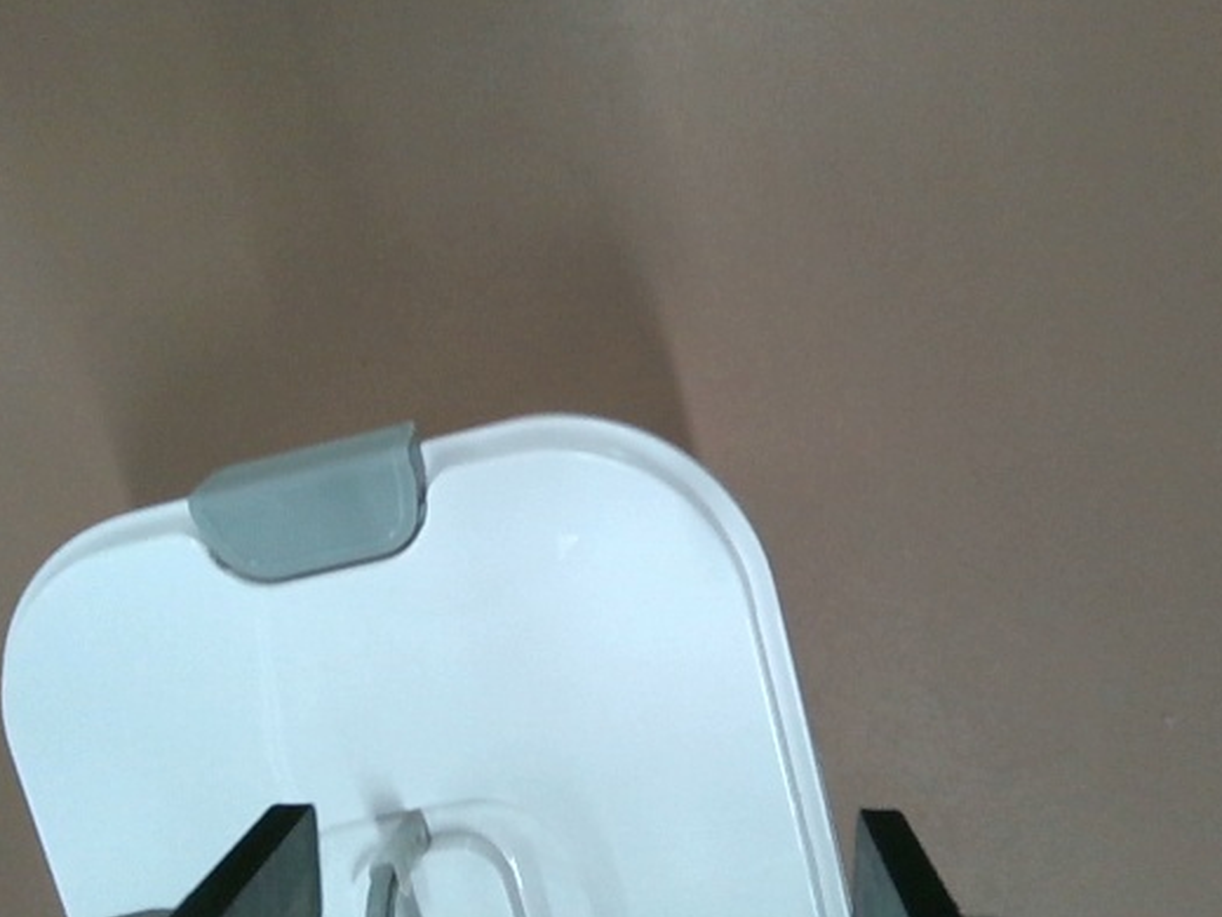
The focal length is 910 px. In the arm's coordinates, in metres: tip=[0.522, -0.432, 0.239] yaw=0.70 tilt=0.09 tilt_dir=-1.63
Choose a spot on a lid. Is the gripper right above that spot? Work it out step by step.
Lid: at (534, 715)
Going straight down, the gripper lands at: (627, 687)
Error right in the picture ≈ -0.026 m
Error up in the picture ≈ -0.009 m
Picture right, in the arm's axes = (cos(yaw), sin(yaw)) = (cos(0.70), sin(0.70)) = (0.765, 0.644)
Picture up, in the arm's axes = (-sin(yaw), cos(yaw)) = (-0.644, 0.765)
Move = error right · picture right + error up · picture up = -0.026 · (0.765, 0.644) + (-0.009) · (-0.644, 0.765) = (-0.014, -0.024) m
New position = tip + move = (0.522, -0.432) + (-0.014, -0.024) = (0.508, -0.456) m
Distance to move = √((-0.014)² + (-0.024)²) = 0.028 m
Lined up (within 0.02 m)? 0.028 ≥ 0.02, so no
